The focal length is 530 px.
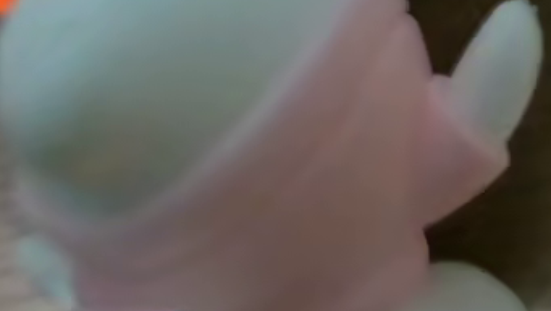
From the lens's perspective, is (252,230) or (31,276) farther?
(31,276)

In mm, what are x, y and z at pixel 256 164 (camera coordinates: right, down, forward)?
(-2, 1, 61)

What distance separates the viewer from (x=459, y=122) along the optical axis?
6.3cm

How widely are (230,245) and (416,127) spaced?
27mm

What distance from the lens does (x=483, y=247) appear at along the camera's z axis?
99 mm

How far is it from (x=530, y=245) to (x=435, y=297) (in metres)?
0.036

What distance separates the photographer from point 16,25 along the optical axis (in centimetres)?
6.6

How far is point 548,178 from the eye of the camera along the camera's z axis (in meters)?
0.093

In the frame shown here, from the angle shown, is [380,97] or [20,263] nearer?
[380,97]

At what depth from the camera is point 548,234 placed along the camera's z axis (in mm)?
96

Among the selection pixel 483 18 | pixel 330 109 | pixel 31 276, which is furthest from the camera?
pixel 31 276

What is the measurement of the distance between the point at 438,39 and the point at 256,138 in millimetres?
45

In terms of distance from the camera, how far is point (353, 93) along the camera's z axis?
61 millimetres

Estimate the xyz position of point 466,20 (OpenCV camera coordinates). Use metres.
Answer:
(0.032, -0.023, 0.086)

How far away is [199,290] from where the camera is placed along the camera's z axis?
70 millimetres

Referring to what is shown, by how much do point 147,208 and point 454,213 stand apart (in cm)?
6.0

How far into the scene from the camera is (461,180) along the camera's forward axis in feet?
0.217

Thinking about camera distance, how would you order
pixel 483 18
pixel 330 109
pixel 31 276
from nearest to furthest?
pixel 330 109
pixel 483 18
pixel 31 276

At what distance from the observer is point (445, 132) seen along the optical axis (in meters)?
0.064

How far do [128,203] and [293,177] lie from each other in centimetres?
2.0

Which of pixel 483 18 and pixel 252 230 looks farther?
pixel 483 18

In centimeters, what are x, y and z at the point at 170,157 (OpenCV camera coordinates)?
(-1.2, 0.0, 6.1)
